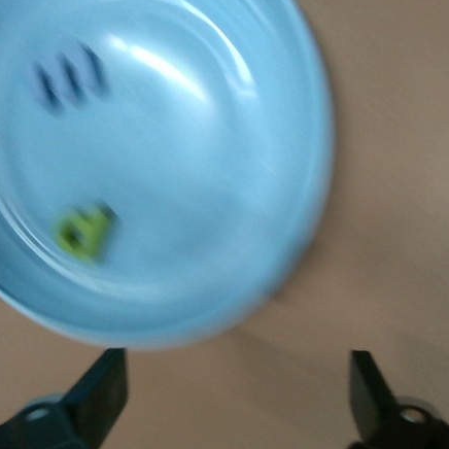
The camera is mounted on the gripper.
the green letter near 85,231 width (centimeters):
2.6
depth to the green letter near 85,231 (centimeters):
19.8
